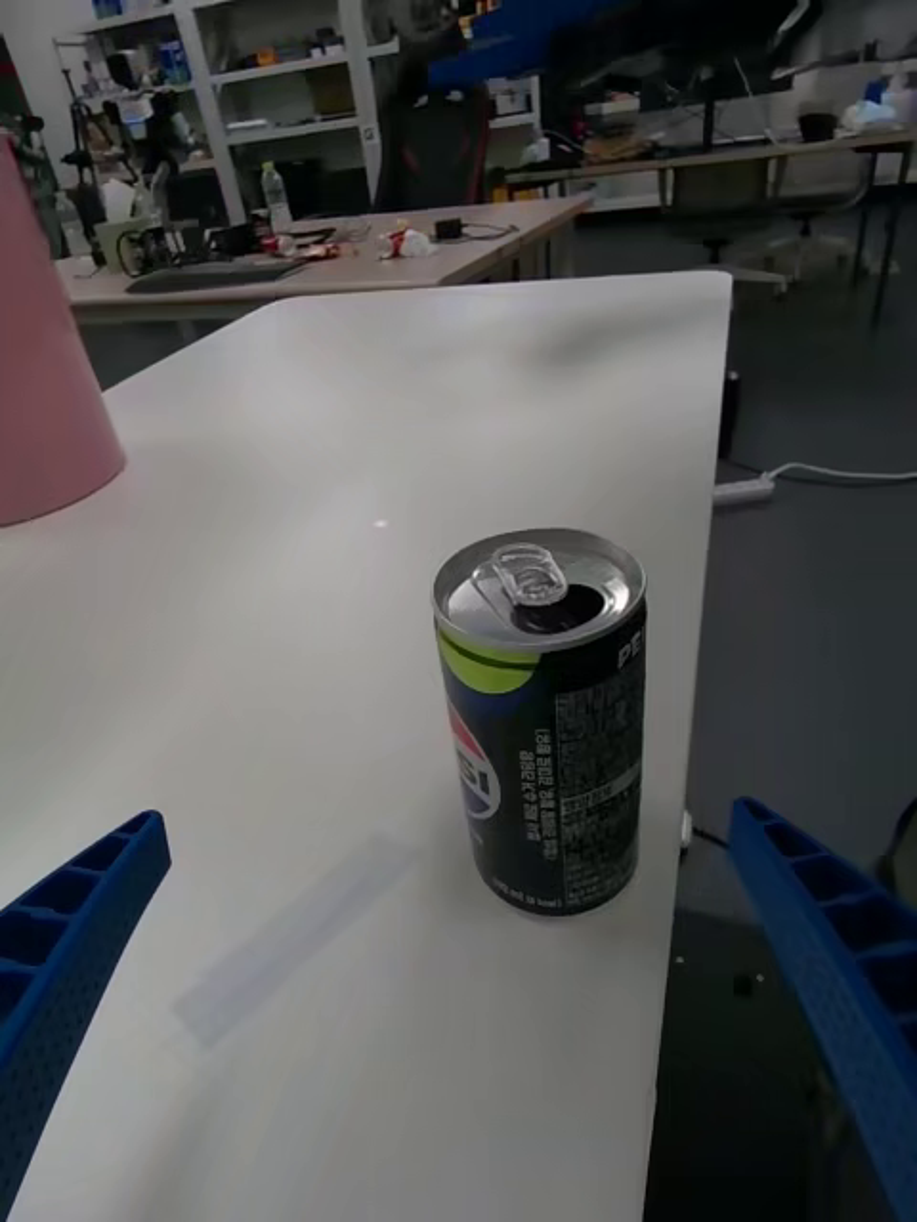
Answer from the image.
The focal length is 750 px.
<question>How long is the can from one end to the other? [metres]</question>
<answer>0.112</answer>
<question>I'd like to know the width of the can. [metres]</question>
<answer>0.050</answer>
